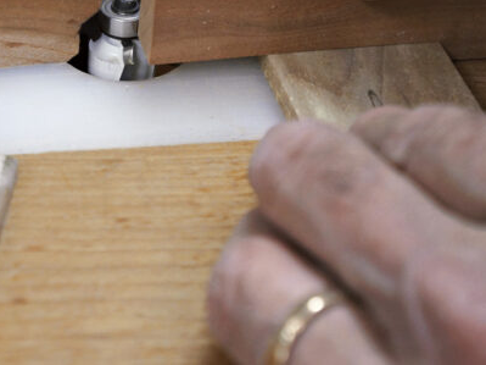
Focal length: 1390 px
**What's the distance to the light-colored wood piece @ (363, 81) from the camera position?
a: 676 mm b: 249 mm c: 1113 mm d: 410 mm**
d

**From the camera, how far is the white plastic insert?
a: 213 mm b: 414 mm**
b

